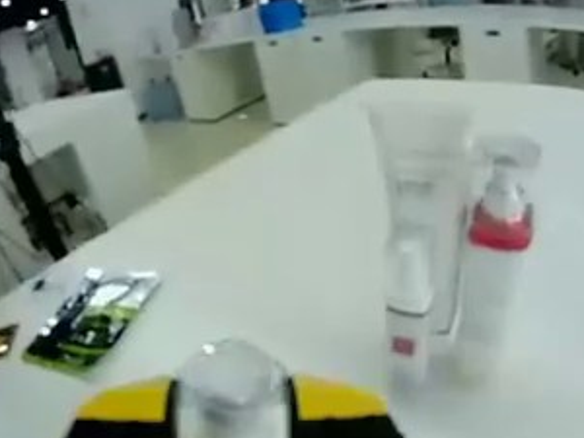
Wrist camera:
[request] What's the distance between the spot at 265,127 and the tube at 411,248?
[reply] About 309 cm
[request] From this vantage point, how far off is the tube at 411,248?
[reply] About 22 cm
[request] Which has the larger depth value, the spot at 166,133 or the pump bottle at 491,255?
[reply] The spot at 166,133
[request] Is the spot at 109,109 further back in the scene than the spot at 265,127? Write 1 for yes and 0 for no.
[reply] 0
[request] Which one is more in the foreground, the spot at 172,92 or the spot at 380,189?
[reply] The spot at 380,189
